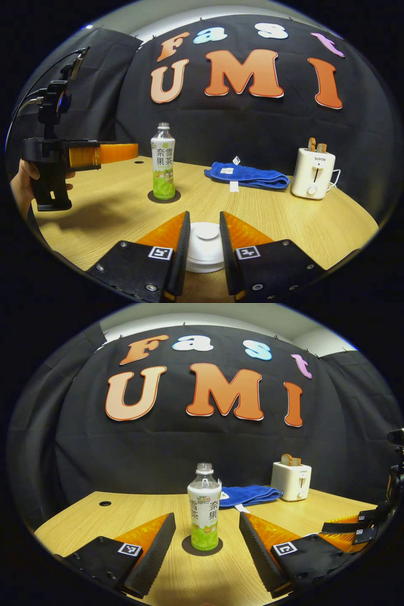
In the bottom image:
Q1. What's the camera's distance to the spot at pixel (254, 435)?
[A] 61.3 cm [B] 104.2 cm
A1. [A]

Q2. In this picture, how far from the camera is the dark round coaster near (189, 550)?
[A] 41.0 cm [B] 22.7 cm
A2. [B]

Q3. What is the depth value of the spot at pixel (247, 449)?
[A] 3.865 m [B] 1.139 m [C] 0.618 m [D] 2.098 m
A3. [C]

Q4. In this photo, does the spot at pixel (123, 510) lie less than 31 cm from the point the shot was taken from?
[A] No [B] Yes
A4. [A]

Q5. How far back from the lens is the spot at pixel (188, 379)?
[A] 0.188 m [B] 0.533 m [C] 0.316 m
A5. [B]

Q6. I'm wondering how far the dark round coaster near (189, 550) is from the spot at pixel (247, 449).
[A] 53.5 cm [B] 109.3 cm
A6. [A]

